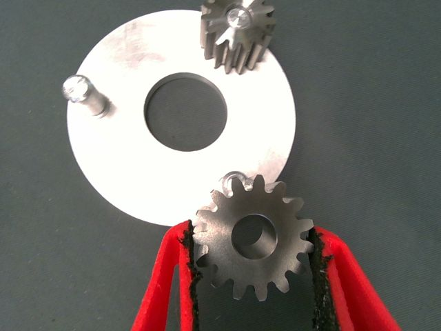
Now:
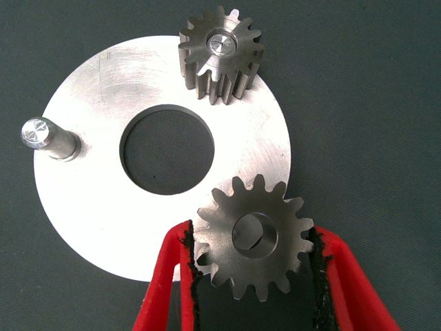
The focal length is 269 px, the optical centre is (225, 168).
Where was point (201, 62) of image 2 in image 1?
[220, 32]
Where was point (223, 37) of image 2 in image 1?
[240, 11]
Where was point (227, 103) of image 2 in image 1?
[240, 72]
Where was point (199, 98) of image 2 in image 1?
[215, 67]
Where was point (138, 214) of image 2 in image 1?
[160, 168]
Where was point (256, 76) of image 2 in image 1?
[267, 50]
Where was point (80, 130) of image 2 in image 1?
[107, 93]
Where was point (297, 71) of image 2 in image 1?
[303, 48]
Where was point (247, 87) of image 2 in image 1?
[258, 60]
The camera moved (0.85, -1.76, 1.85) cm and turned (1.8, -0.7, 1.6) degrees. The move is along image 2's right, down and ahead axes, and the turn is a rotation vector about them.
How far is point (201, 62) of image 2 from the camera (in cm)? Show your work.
Match in image 1: (220, 32)
Lens distortion: small
Corrected for the turn = (220, 32) rotated by (-1.8, 0.7, -1.6) degrees = (220, 43)
Parallax in x = 220 - 201 = 19 px
Pixels from centre = 220 - 225 = -5 px
Depth = (focal length * move right - pixels from centre * move ahead) / parallax = (269 * 0.85 - (-5) * 1.85) / 19 = (228.65 - (-9.25)) / 19 = 237.9 / 19 = 12.5 cm
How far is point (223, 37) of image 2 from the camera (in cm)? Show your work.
Match in image 1: (240, 11)
Lens distortion: small
Corrected for the turn = (240, 11) rotated by (-1.8, 0.7, -1.6) degrees = (239, 22)
Parallax in x = 239 - 223 = 16 px
Pixels from centre = 239 - 225 = 14 px
Depth = (focal length * move right - pixels from centre * move ahead) / parallax = (269 * 0.85 - 14 * 1.85) / 16 = (228.65 - 25.9) / 16 = 202.75 / 16 = 12.7 cm
